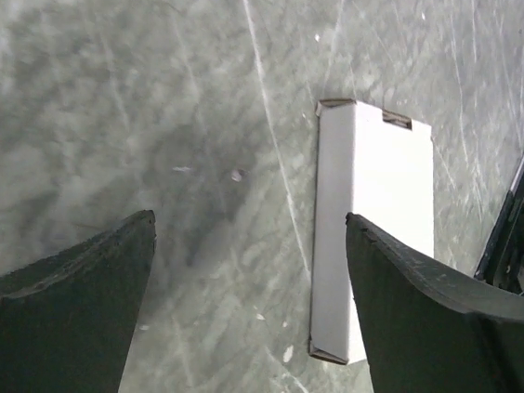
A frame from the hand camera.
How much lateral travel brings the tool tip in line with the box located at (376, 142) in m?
right 0.065 m

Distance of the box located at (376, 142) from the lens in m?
0.213 m

